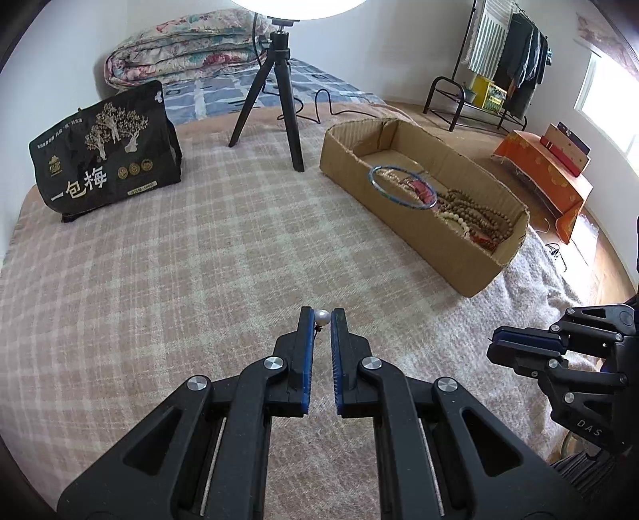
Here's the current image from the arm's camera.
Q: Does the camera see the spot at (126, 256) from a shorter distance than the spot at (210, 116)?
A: Yes.
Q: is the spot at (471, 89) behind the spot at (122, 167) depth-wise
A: Yes.
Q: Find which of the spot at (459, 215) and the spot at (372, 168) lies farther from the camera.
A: The spot at (459, 215).
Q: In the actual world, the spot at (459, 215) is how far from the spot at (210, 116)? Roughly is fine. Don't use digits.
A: Five hundred forty-seven millimetres.
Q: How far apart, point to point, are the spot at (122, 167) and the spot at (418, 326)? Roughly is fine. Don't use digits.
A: Three hundred eighty-eight millimetres.
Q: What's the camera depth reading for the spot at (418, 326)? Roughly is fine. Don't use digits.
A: Two hundred three millimetres.
